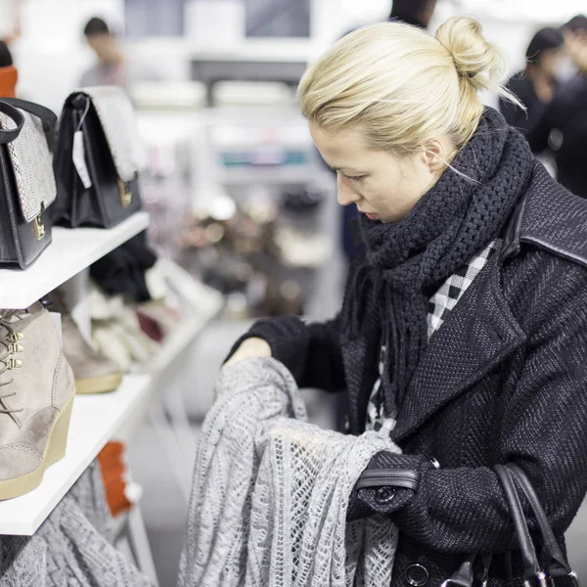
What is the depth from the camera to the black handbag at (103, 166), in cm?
144.4
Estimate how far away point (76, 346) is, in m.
1.430
